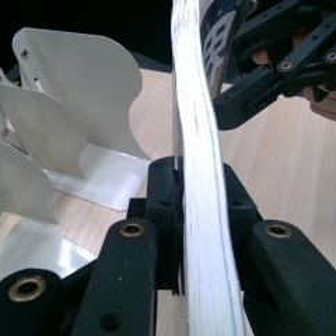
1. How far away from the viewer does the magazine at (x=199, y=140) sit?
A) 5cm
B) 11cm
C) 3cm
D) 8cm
D) 8cm
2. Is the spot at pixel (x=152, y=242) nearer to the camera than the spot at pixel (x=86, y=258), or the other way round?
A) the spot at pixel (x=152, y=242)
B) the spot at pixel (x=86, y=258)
A) the spot at pixel (x=152, y=242)
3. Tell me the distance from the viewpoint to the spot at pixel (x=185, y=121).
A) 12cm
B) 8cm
B) 8cm
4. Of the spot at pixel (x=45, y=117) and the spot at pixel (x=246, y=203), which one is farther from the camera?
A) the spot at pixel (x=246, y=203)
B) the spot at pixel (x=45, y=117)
B) the spot at pixel (x=45, y=117)
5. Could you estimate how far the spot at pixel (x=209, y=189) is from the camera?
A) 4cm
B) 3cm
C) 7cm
C) 7cm
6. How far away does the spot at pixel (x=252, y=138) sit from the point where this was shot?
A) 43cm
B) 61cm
A) 43cm
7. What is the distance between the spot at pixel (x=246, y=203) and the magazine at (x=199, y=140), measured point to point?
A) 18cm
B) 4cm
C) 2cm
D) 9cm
C) 2cm
